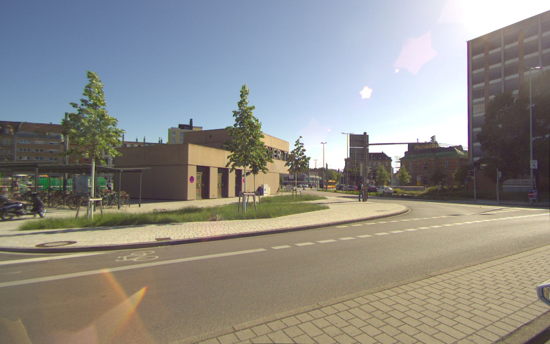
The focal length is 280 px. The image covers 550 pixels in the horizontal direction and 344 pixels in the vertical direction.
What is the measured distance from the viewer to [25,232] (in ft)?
27.7

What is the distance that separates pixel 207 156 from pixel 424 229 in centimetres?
2038

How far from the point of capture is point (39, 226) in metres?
10.0

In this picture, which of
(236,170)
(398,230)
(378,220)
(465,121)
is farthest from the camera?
(465,121)

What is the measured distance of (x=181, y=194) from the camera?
916 inches

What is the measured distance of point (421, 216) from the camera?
1230 centimetres

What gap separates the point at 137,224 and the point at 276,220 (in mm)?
4860

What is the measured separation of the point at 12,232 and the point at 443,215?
51.9 ft

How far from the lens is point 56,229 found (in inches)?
351

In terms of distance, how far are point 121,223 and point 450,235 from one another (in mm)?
10791

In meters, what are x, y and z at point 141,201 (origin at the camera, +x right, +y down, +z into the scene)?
(-10.12, 1.93, 21.05)

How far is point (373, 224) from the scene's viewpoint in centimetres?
984

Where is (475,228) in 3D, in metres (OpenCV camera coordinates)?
(6.14, 1.62, 8.75)

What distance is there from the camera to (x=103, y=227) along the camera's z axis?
937cm

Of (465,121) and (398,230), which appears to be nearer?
(398,230)

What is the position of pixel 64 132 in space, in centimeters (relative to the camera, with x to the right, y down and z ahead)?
(-838, -160, 1114)

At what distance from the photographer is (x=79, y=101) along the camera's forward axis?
11.4 m

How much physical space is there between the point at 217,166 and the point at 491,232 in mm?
23125

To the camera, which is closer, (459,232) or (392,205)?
(459,232)

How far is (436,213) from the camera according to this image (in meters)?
13.2

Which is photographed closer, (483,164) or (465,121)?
(483,164)

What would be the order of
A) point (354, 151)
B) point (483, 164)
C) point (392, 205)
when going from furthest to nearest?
1. point (483, 164)
2. point (354, 151)
3. point (392, 205)

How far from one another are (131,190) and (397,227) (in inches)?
941
